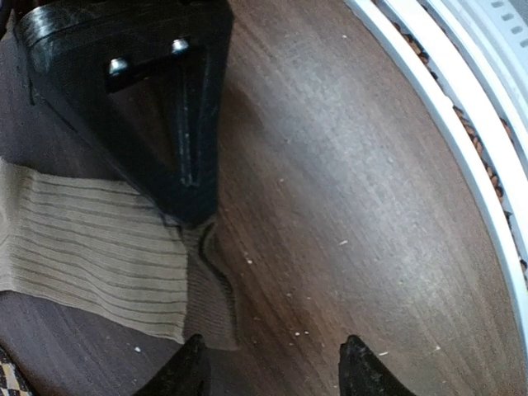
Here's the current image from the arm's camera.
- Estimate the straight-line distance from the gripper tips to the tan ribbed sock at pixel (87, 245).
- 11.3 cm.
